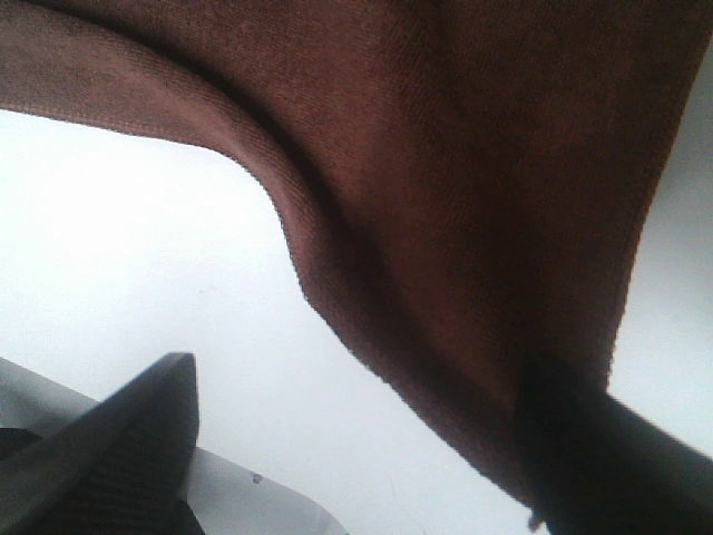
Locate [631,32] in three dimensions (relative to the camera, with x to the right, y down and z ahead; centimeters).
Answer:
(7.8, -6.1, 16.1)

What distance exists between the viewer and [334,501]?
269mm

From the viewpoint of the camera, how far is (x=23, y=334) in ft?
0.840

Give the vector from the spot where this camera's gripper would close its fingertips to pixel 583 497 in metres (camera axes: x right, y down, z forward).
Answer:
(0.037, 0.009, -0.029)

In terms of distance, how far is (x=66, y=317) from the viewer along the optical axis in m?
0.248

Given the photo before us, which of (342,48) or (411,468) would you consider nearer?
(342,48)

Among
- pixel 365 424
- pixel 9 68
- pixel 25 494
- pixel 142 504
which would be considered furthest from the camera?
pixel 365 424

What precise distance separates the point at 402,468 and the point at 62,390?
6.44 inches

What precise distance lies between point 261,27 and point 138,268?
0.369 feet

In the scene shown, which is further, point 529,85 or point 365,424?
point 365,424

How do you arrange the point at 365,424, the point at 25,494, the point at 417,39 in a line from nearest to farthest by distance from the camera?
the point at 25,494 → the point at 417,39 → the point at 365,424

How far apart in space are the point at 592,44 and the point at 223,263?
152mm

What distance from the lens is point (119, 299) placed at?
24.0 cm

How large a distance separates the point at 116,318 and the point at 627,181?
0.207 meters

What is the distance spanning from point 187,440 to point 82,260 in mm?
150

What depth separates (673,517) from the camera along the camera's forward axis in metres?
0.067

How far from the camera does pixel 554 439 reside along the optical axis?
0.102 meters

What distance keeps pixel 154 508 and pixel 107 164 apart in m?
0.154

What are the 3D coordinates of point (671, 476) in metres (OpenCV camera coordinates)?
(0.041, 0.030, 0.073)

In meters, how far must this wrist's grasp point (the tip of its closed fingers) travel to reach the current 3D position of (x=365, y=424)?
0.136

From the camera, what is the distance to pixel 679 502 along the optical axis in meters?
0.067

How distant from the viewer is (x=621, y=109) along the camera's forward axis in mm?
166

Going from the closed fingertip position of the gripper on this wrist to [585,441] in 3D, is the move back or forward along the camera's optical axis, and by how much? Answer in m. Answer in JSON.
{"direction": "back", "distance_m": 0.030}

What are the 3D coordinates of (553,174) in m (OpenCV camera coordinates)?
(0.060, -0.022, 0.170)

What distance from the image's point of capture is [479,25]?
0.166 metres

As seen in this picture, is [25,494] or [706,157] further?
[706,157]

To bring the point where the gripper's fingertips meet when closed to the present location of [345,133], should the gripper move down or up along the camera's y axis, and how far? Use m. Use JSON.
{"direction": "up", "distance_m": 0.068}
